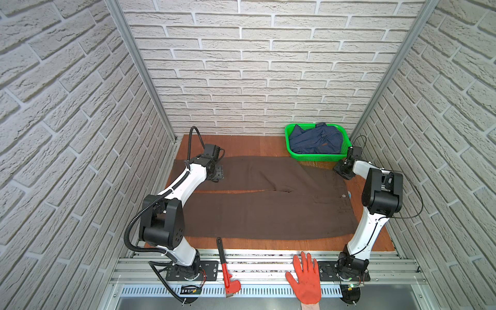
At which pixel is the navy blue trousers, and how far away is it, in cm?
(323, 139), 114.7 cm
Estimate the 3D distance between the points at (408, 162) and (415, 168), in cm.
4.6
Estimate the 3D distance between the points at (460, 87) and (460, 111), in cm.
7.7
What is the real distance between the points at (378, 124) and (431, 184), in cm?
42.8
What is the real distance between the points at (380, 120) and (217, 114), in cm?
92.6
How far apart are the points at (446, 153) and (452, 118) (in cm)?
12.2
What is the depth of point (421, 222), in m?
0.756
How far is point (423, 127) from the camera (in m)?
0.749
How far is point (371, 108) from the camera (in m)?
1.073
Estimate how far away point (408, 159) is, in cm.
82.6
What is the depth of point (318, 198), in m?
0.952
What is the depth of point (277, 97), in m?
1.061
